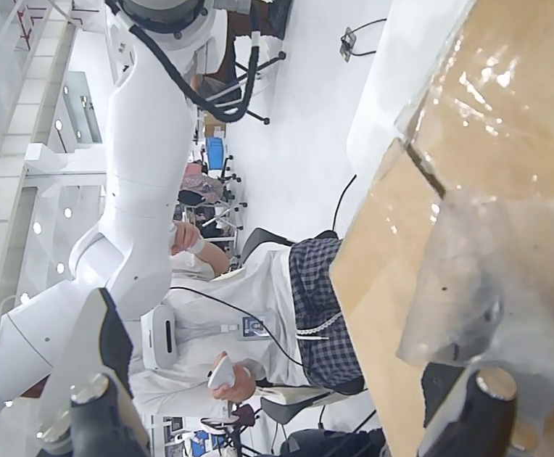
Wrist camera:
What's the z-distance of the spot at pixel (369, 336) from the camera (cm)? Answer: It's 18.1 cm away.
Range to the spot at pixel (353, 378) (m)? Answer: Roughly 0.814 m from the viewpoint.
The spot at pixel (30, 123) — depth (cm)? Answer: Its depth is about 509.4 cm.
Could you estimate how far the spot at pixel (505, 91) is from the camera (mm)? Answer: Approximately 93 mm.
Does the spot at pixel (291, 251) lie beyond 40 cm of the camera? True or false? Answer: true
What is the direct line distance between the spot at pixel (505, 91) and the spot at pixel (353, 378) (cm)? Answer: ~83.9 cm
